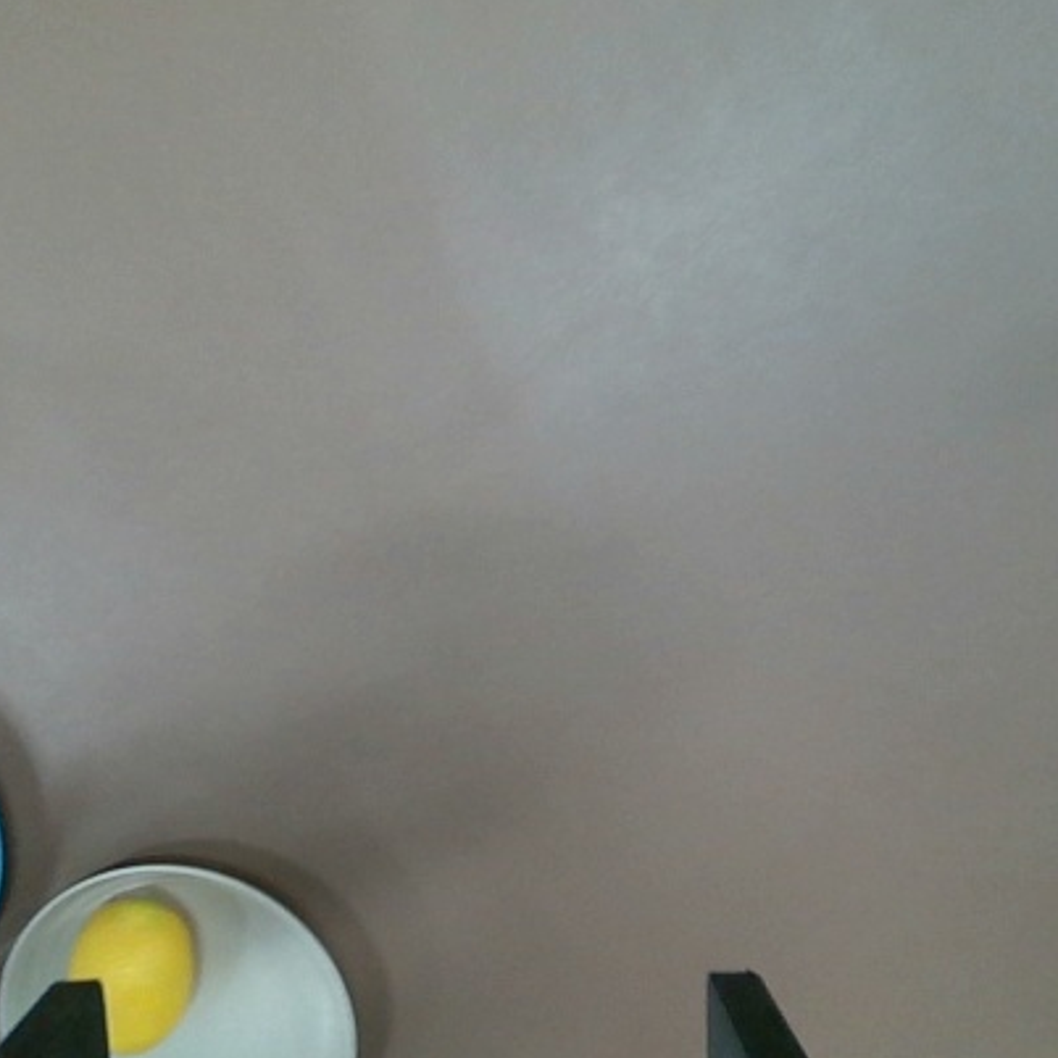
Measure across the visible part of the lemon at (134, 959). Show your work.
Real span ~ 7.4 cm
Edge pixels: (104, 905), (174, 1028)
Span in the image = sqrt((174 - 104)**2 + (1028 - 905)**2) = 142 px
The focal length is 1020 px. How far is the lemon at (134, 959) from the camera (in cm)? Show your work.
Depth = focal length * real span / span in the image = 1020 * 7.4 / 142 = 53.2 cm
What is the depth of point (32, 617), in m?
0.534
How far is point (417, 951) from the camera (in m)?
0.557
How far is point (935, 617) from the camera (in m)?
0.504
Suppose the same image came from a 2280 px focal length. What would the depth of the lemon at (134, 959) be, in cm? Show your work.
Depth = focal length * real span / span in the image = 2280 * 7.4 / 142 = 118.8 cm
